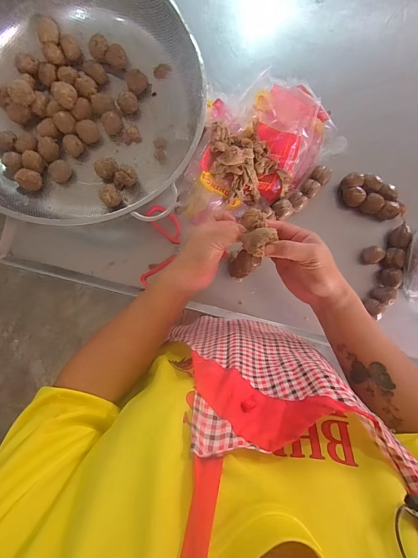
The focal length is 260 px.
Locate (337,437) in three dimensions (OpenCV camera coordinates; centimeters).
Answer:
(10.1, 12.4, 20.5)

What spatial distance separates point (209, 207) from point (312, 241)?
0.204 meters

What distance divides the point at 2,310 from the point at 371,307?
1.509 metres

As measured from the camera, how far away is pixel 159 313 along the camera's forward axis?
1.064 ft

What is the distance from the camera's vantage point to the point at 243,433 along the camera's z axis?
0.201 metres

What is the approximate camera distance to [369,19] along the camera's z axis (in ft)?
1.668

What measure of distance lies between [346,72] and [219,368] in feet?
1.985

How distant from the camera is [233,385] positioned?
242mm

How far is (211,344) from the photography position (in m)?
0.323

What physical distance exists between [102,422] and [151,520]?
0.466 feet

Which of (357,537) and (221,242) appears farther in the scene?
(221,242)

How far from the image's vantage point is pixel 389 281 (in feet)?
1.552

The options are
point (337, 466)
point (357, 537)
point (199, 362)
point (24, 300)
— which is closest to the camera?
point (357, 537)

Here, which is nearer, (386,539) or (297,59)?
(386,539)

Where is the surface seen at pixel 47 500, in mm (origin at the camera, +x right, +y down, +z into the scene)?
(-111, 152, 180)

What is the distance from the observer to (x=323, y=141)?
485 millimetres

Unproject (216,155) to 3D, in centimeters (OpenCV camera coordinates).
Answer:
(1.2, -21.1, 44.7)

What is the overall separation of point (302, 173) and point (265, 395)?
1.328 feet

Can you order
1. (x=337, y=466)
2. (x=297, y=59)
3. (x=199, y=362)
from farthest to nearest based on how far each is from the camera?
(x=297, y=59) → (x=199, y=362) → (x=337, y=466)

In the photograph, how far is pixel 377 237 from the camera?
49.7 centimetres

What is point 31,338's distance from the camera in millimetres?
1222

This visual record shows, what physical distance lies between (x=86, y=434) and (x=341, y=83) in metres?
0.687

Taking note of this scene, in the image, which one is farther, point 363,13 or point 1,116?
point 363,13
